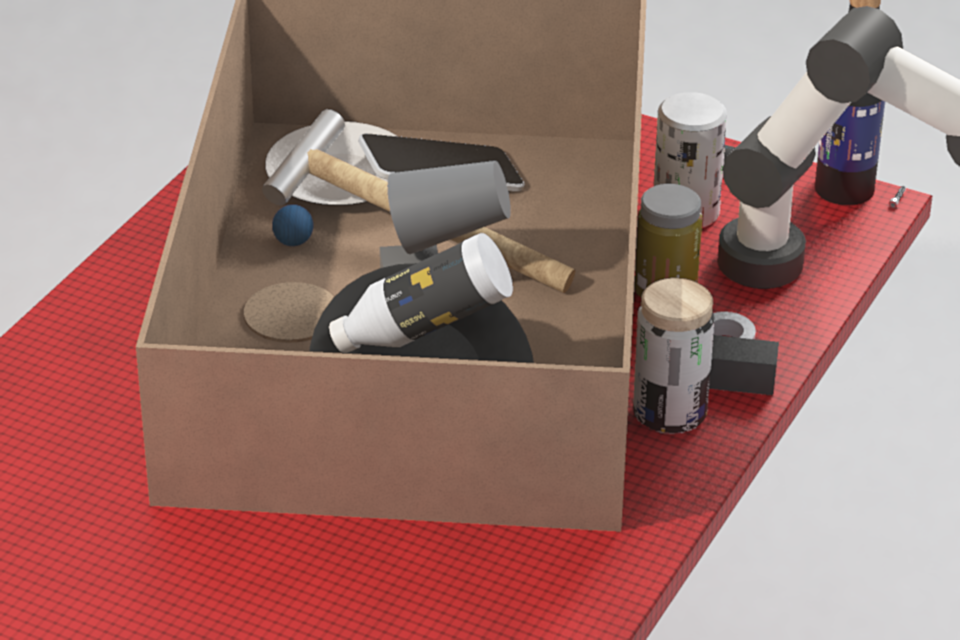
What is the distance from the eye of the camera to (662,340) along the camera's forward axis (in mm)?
2292

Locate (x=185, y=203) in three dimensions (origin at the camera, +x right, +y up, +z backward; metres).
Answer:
(-0.258, 0.102, -2.350)

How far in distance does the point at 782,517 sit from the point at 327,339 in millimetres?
1183

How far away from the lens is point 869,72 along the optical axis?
2.333 meters

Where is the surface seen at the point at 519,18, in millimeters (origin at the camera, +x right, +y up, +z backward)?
(39, 298, -2650)

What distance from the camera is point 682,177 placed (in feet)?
8.415

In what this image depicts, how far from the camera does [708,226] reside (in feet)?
8.570

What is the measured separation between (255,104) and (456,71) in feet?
0.694

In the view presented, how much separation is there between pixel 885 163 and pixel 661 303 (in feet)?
5.893

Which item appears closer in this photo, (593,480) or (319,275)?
(593,480)

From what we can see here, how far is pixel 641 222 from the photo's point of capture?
2.467m

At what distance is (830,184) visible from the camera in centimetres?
263.5

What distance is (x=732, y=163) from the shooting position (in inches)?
97.20

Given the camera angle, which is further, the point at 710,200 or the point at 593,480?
the point at 710,200

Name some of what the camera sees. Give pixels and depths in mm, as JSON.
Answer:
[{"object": "hammer", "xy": [377, 194], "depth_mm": 2553}, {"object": "coaster", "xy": [286, 311], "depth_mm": 2485}]

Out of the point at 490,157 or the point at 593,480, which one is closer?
the point at 593,480

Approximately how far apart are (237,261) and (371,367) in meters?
0.422

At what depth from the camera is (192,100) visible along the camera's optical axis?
163.12 inches
